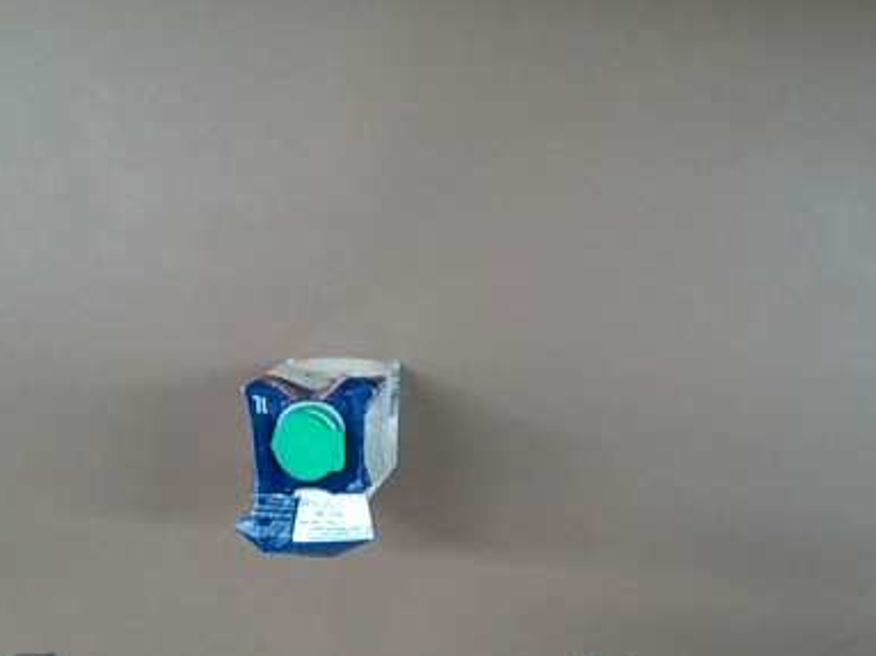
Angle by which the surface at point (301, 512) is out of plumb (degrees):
66
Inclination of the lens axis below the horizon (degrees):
88
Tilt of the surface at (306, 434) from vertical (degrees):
83
